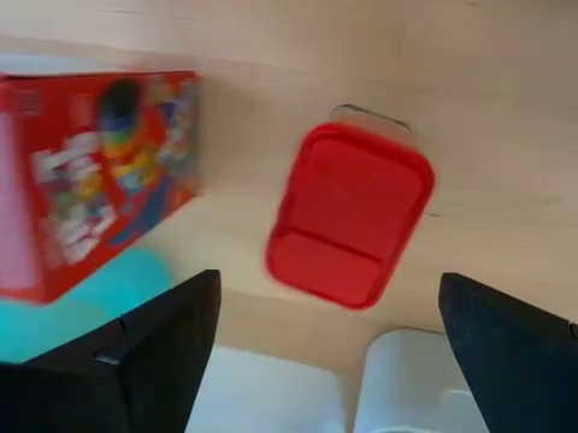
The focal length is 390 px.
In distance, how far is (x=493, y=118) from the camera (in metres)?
0.188

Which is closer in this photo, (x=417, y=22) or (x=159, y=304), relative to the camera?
(x=159, y=304)

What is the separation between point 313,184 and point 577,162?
0.469 ft

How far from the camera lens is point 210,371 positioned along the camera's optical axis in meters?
0.288

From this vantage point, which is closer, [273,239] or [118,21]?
[273,239]

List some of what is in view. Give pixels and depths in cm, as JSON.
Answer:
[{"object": "red jar", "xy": [352, 215], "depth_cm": 13.6}]

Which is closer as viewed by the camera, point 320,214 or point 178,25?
point 320,214

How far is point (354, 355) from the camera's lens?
0.256 metres

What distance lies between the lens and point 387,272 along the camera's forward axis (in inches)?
5.63

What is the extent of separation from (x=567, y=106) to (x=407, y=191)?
112 millimetres

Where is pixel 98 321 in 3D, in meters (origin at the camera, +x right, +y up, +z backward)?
(-0.146, -0.081, -0.297)

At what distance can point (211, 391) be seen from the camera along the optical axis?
29.5cm

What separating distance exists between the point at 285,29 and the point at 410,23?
0.195 feet

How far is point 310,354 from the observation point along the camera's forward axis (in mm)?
263

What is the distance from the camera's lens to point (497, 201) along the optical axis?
20.2cm

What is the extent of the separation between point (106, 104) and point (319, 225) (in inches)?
3.54

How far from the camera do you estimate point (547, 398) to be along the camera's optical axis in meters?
0.066

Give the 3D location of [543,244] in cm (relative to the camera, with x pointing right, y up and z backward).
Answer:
(13.6, -1.5, -20.4)
